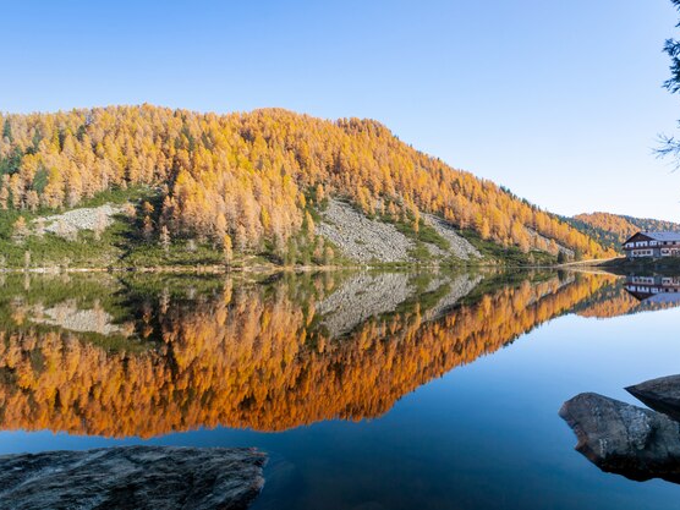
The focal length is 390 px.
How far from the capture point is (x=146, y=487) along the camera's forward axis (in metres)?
7.29

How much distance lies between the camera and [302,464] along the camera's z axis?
9.15 metres

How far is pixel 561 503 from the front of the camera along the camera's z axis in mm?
7629

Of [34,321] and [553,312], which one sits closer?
[34,321]

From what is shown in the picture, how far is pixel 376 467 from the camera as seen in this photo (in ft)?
29.4

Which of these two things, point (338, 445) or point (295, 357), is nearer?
point (338, 445)

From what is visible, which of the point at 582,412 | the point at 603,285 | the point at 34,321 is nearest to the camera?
the point at 582,412

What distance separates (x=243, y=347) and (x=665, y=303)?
4034 cm

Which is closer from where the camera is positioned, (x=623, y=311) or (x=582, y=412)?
(x=582, y=412)

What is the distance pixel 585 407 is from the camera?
439 inches

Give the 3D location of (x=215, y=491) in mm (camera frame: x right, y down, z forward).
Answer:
(-2375, 4512, 7445)

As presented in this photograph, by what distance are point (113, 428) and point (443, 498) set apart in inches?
367

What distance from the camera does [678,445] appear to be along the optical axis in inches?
349

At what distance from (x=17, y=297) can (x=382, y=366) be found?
4273 cm

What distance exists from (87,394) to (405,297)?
110 feet

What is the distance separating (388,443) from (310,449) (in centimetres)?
206

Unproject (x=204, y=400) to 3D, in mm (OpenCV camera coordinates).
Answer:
(-4645, 4996, 13367)

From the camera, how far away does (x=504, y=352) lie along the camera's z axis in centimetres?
2061

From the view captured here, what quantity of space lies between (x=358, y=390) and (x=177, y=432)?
20.4ft

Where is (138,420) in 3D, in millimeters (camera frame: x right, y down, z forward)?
(-6106, 5006, 11774)

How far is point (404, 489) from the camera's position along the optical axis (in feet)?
26.4

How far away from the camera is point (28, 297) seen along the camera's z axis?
41.0m

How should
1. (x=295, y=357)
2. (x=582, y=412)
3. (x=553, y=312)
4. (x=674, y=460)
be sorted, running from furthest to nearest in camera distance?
(x=553, y=312) → (x=295, y=357) → (x=582, y=412) → (x=674, y=460)
